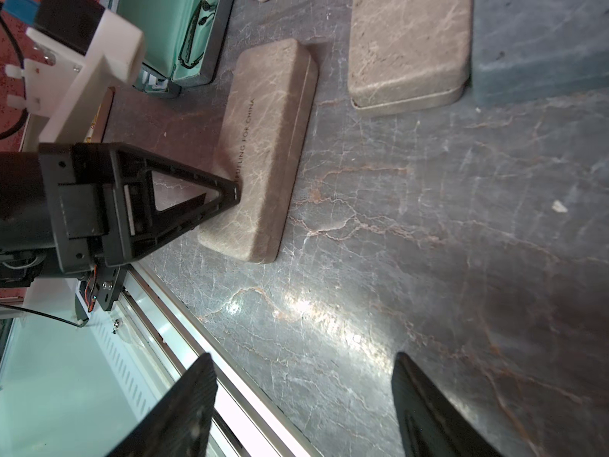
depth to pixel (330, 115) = 20.3 centimetres
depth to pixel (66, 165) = 12.9 centimetres
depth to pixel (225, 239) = 20.0 centimetres
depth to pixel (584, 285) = 11.8 centimetres
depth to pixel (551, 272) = 12.4 centimetres
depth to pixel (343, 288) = 17.8 centimetres
